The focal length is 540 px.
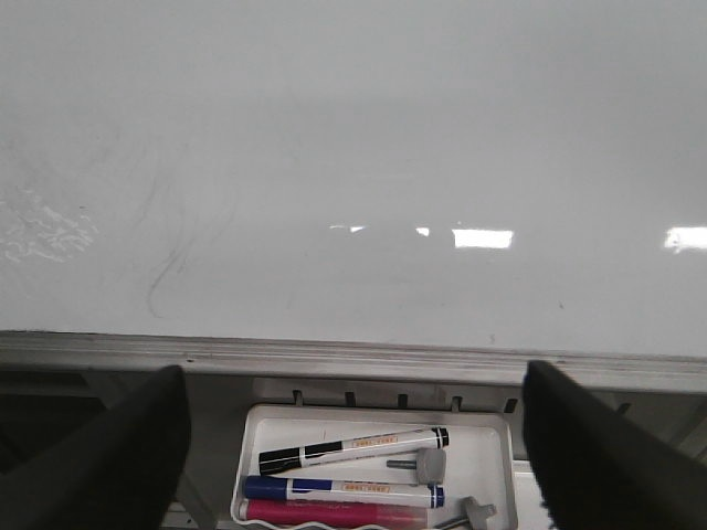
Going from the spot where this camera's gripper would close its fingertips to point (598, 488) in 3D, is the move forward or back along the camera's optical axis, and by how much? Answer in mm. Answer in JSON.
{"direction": "back", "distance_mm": 32}

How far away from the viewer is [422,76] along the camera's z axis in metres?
0.265

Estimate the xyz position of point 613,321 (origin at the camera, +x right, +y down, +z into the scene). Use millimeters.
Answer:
(128, 34, 274)

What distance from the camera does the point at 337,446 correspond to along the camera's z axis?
0.407 m

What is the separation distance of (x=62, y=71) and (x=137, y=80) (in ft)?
0.131

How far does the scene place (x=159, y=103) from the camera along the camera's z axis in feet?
0.913

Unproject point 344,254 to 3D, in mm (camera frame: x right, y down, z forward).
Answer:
(-7, 0, 281)

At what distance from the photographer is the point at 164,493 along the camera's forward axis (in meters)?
0.102

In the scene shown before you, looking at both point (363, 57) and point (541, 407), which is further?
point (363, 57)

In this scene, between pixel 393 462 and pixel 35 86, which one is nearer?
pixel 35 86

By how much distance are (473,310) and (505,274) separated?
25 millimetres

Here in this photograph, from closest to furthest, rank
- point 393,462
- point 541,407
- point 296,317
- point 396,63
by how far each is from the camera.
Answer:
point 541,407 < point 396,63 < point 296,317 < point 393,462

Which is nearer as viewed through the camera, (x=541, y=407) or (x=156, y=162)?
(x=541, y=407)

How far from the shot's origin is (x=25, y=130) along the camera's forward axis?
0.286 m

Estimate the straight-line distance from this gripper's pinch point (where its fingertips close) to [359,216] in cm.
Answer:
16.8

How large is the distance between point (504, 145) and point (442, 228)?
0.050 m

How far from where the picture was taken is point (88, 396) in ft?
1.394

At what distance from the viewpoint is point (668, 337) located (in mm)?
274

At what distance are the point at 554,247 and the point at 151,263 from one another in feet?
0.685

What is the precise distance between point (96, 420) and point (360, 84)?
214mm

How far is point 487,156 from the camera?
26.8 centimetres

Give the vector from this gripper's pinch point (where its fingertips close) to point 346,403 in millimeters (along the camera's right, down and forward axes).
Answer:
(-10, 83, 299)

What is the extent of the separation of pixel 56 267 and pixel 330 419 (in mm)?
225

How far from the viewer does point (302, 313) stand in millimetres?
287

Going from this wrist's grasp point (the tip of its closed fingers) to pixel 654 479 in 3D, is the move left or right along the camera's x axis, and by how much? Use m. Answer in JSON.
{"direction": "right", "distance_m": 0.039}

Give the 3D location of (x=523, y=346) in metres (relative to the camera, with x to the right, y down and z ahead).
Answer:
(0.085, 0.048, 0.279)

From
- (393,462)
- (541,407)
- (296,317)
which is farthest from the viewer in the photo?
(393,462)
